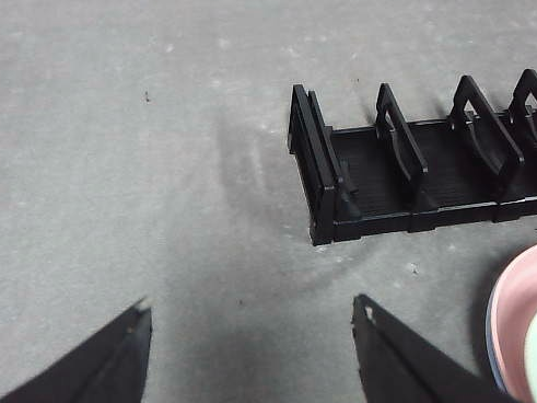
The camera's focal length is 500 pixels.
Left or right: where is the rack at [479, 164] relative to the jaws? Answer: right
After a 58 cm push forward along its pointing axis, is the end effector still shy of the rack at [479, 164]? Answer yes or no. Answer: no
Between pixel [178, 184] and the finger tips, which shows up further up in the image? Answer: pixel [178, 184]
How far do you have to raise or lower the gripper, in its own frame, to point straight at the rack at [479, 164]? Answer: 6.2 cm down
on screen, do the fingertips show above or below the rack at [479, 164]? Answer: below
